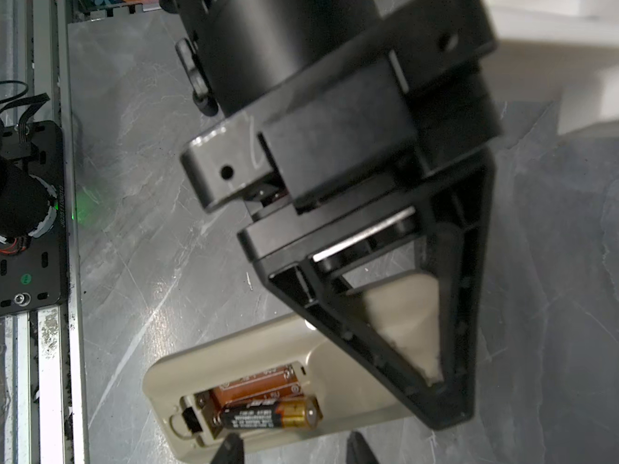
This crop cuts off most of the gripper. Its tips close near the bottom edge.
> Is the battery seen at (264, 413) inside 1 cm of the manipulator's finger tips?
no
